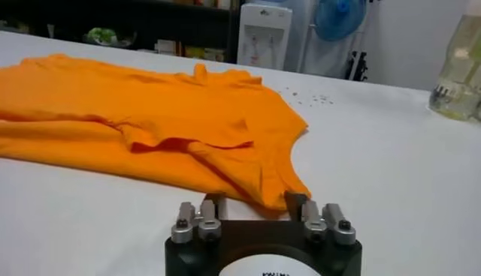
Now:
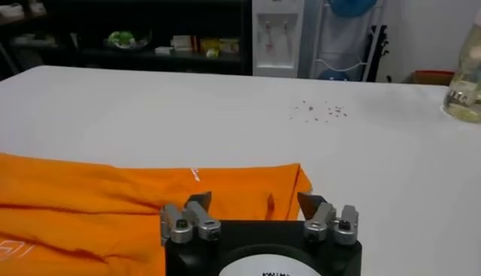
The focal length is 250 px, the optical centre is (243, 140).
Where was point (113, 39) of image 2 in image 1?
[94, 35]
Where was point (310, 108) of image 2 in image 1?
[294, 93]
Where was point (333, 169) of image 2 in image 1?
[318, 145]
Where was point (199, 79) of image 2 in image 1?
[177, 61]
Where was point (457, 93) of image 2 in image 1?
[444, 88]
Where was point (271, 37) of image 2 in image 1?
[257, 49]
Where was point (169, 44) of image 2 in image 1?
[153, 48]
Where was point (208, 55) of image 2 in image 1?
hidden
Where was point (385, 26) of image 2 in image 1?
[365, 53]
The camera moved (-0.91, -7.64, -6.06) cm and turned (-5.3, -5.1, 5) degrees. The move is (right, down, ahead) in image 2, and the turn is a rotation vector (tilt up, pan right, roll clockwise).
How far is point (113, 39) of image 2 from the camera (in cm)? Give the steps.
Same point in image 1: (94, 35)
Lens distortion: small
With the camera's turn undone = (94, 35) rotated by (5.3, 5.1, -5) degrees = (108, 25)
Shift in y = 25 - 39 = -14 px
Pixels from centre = 25 - 140 = -115 px
Depth = (focal length · move down - pixels from centre · move ahead) / shift = (250 · (-7.64) - (-115) · (-6.06)) / (-14) = (-1910 - 696.9) / (-14) = -2606.9 / (-14) = 186.2 cm
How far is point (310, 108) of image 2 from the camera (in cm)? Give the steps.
Same point in image 1: (294, 93)
Lens distortion: small
With the camera's turn undone = (294, 93) rotated by (5.3, 5.1, -5) degrees = (314, 62)
Shift in y = 62 - 108 = -46 px
Pixels from centre = 62 - 140 = -78 px
Depth = (focal length · move down - pixels from centre · move ahead) / shift = (250 · (-7.64) - (-78) · (-6.06)) / (-46) = (-1910 - 472.68) / (-46) = -2382.68 / (-46) = 51.8 cm
